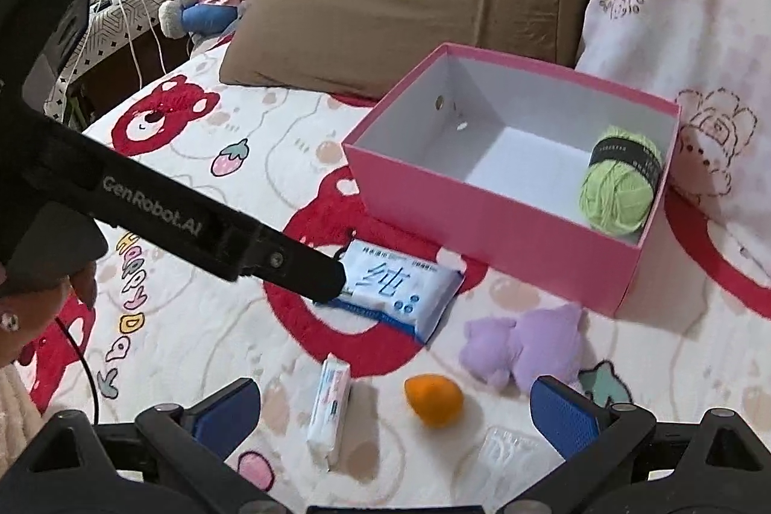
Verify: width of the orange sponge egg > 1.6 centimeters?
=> yes
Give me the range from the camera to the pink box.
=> By my estimate, the pink box is 51.8 centimeters from the camera.
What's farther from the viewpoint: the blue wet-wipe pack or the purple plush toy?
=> Between the purple plush toy and the blue wet-wipe pack, the one that lies farther from the camera is the blue wet-wipe pack.
